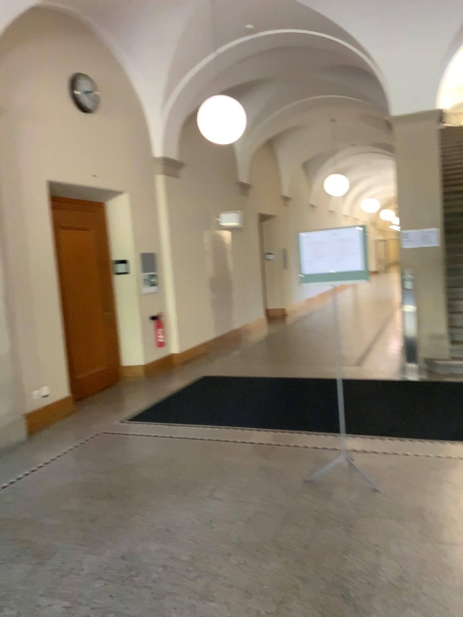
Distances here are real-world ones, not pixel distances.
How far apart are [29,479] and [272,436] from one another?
80.6 inches

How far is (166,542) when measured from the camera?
302 cm

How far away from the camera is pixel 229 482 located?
3756 millimetres

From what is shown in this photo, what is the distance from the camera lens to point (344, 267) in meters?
3.61

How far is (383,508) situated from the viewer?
3.22 meters

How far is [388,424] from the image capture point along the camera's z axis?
4.67 metres

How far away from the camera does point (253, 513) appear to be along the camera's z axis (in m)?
3.28

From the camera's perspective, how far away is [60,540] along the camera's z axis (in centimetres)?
313

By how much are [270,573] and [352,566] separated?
0.43 metres

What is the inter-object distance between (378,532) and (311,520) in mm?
402

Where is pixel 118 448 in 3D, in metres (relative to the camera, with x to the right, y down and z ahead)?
(-0.99, 1.30, 4.57)

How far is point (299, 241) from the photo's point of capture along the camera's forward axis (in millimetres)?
3666

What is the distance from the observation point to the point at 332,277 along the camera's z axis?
3678 millimetres

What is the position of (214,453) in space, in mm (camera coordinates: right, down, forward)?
(-133, 1270, 4332)

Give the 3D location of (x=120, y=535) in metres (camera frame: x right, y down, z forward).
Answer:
(-0.67, 1.42, 3.13)
